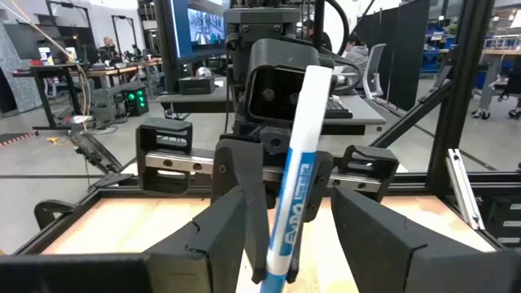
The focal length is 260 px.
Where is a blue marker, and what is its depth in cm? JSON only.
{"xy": [313, 96], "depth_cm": 10.9}
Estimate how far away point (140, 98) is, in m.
4.582
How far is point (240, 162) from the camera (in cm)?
16.5
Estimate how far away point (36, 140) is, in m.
3.531
